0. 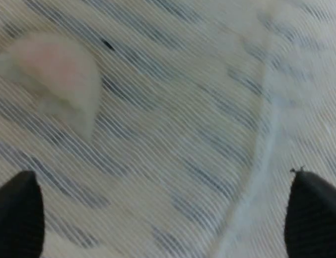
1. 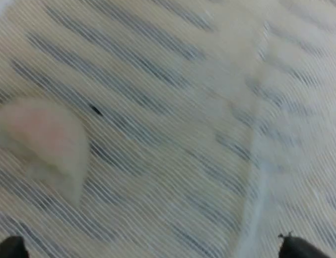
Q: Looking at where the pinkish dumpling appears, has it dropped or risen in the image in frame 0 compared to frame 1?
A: Risen.
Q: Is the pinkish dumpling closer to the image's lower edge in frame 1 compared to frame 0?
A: Yes.
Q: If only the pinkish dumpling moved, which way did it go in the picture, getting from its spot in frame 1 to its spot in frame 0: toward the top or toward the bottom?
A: Toward the top.
